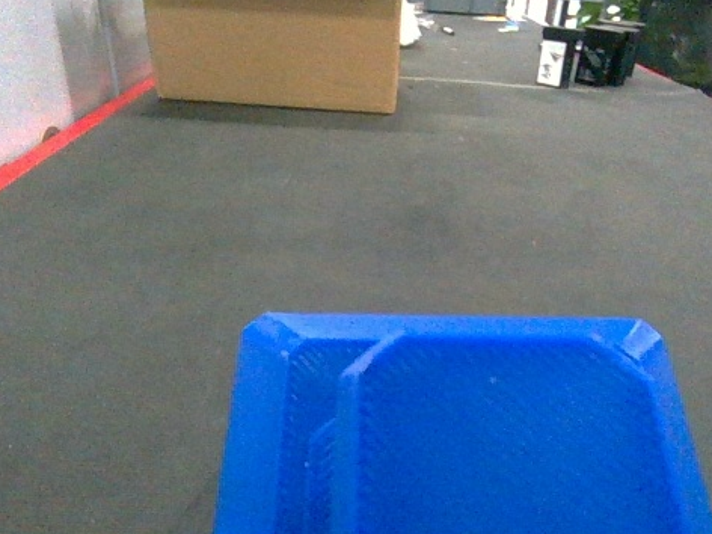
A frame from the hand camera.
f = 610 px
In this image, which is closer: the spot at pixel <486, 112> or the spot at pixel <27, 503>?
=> The spot at pixel <27, 503>
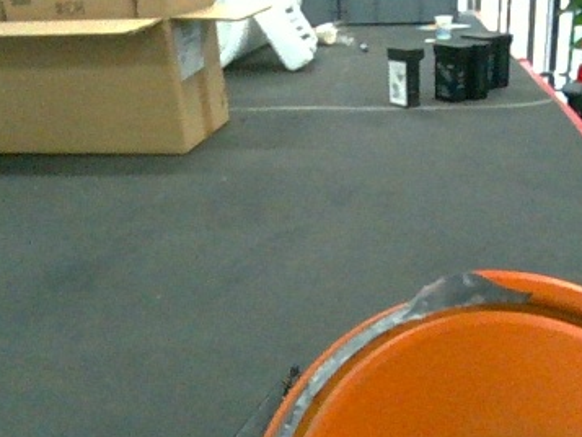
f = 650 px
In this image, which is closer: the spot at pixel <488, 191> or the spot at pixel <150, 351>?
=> The spot at pixel <150, 351>
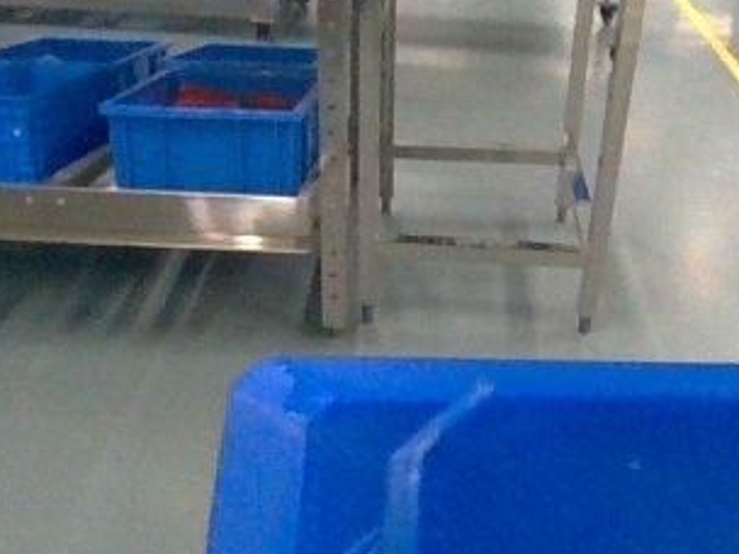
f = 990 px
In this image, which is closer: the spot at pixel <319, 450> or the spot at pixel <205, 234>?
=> The spot at pixel <319, 450>
